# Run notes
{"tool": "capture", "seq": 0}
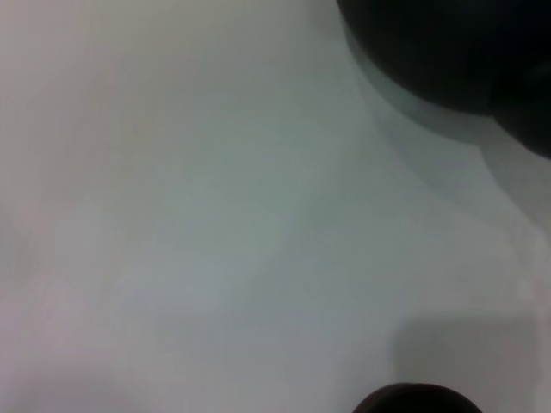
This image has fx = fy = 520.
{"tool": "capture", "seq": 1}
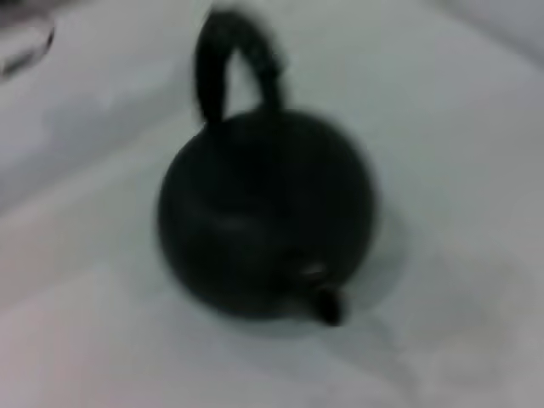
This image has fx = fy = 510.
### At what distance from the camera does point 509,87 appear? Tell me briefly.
From the lens, point 509,87 is about 37.6 centimeters away.

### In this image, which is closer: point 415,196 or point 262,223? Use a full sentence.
Of the two, point 415,196 and point 262,223, the one nearest the camera is point 262,223.

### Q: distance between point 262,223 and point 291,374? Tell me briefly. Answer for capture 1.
distance from point 262,223 to point 291,374 is roughly 8.3 centimeters

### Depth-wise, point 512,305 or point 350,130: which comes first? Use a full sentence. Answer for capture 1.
Comparing point 512,305 and point 350,130, the smaller distance from the camera belongs to point 512,305.

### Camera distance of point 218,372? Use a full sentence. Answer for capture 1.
From the look of it, point 218,372 is 27.8 centimeters from the camera.

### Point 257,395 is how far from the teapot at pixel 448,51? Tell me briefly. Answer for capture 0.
The teapot at pixel 448,51 and point 257,395 are 13.1 centimeters apart.

